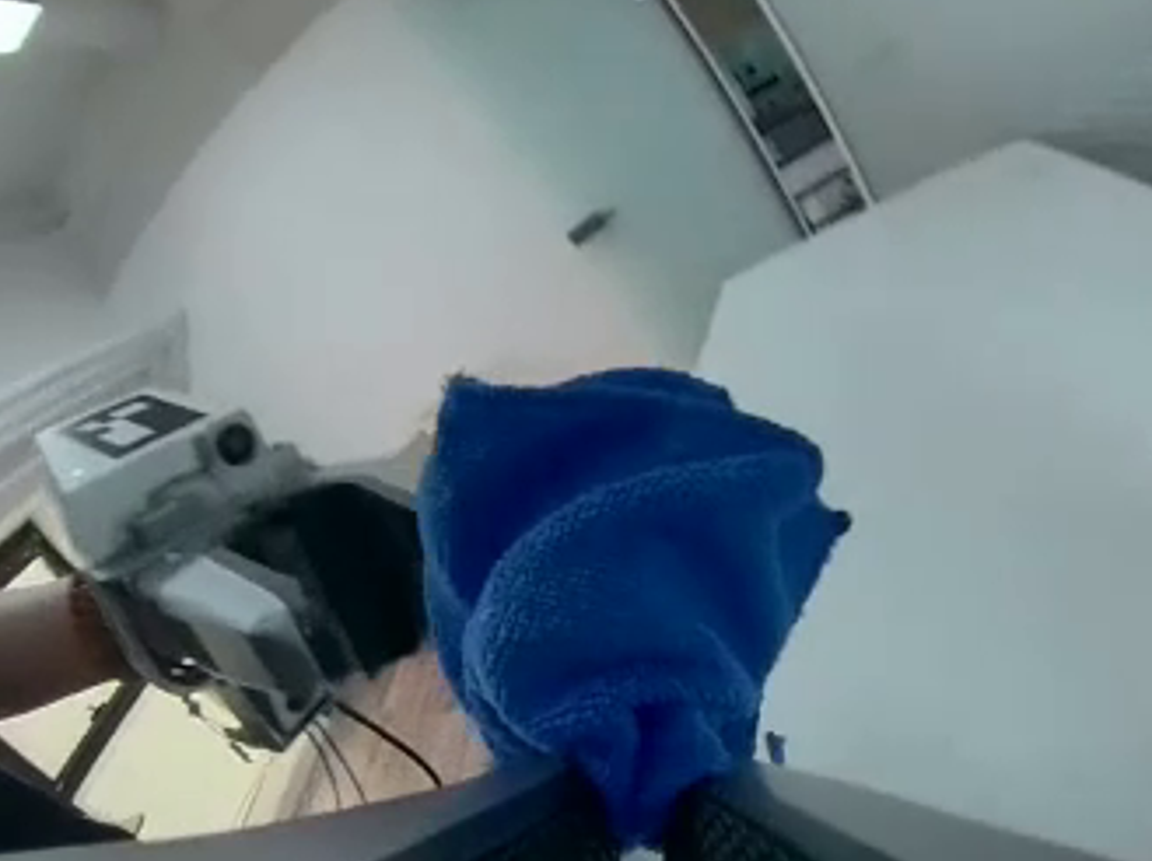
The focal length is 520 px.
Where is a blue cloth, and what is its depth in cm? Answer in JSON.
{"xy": [628, 544], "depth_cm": 9.8}
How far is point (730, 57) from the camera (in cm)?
183.7
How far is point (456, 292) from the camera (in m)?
2.393
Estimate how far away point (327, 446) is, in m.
2.855
